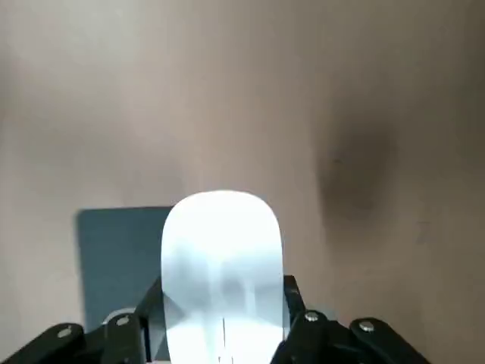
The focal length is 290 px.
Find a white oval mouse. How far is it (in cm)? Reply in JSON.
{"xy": [223, 249], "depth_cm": 14.3}
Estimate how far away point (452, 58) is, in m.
0.245
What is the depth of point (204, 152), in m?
0.283
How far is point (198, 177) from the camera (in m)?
0.285
